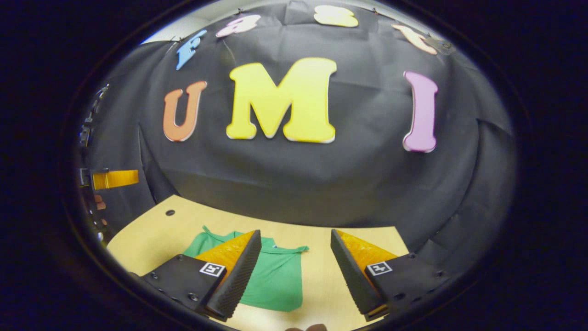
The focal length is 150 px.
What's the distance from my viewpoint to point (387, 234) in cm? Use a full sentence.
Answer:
Seen from the camera, point (387, 234) lies at a depth of 43.5 centimetres.
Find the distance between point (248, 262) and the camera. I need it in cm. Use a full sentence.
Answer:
The camera depth at point (248, 262) is 9.0 centimetres.
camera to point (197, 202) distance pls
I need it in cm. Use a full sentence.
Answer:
The depth of point (197, 202) is 59.6 centimetres.
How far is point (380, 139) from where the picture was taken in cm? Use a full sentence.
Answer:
Point (380, 139) is at a depth of 36.6 centimetres.
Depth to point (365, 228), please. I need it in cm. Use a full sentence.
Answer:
From where the picture was taken, point (365, 228) is about 48.8 centimetres away.
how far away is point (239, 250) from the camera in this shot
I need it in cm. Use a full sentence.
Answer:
As far as I can tell, point (239, 250) is 9.6 centimetres from the camera.
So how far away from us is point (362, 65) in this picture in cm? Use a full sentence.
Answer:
Point (362, 65) sits 32.0 centimetres from the camera.
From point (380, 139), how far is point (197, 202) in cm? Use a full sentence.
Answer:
distance from point (380, 139) to point (197, 202) is roughly 80.6 centimetres
